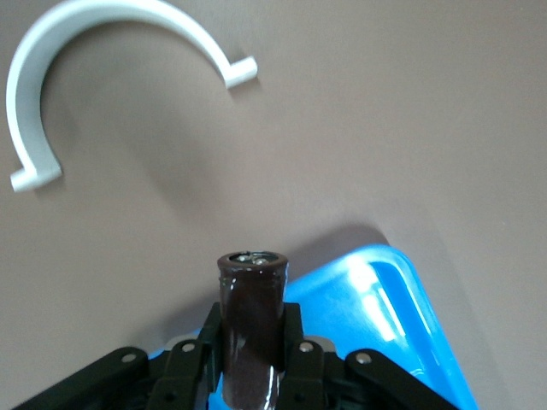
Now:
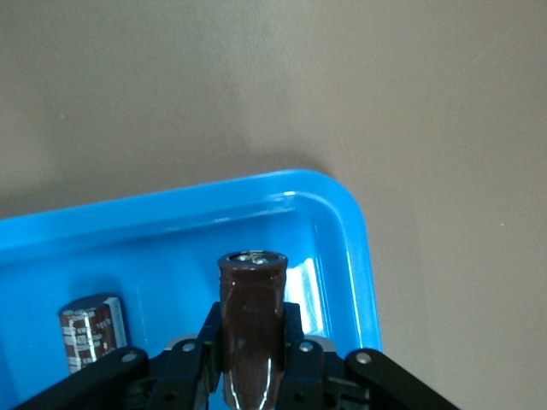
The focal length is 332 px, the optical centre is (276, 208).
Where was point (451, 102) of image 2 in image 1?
[445, 157]
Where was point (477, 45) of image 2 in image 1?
[453, 114]
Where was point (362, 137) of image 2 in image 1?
[392, 200]
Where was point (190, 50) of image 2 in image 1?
[266, 186]
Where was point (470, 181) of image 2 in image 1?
[472, 203]
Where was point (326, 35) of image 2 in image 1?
[350, 145]
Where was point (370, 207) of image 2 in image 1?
[409, 241]
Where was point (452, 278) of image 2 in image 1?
[475, 267]
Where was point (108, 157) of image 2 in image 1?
hidden
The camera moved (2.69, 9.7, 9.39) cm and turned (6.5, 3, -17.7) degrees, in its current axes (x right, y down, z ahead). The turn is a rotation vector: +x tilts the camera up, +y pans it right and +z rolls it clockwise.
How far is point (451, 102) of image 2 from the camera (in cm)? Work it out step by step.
Match in image 1: (445, 157)
Lens distortion: small
With the camera's turn undone = (445, 157) rotated by (-6.5, -3, 17.7) degrees = (425, 245)
Shift in y = 245 - 102 = 143 px
Pixels from centre = 245 - 208 = 37 px
Depth = (focal length * move down - pixels from centre * move ahead) / shift = (332 * 9.7 - 37 * 9.39) / 143 = (3220.4 - 347.43) / 143 = 2872.97 / 143 = 20.1 cm
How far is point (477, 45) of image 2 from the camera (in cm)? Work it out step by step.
Match in image 1: (453, 114)
Lens distortion: small
With the camera's turn undone = (453, 114) rotated by (-6.5, -3, 17.7) degrees = (442, 208)
Shift in y = 208 - 45 = 163 px
Pixels from centre = 208 - 208 = 0 px
Depth = (focal length * move down - pixels from centre * move ahead) / shift = (332 * 9.7 - 0 * 9.39) / 163 = (3220.4 - 0) / 163 = 3220.4 / 163 = 19.8 cm
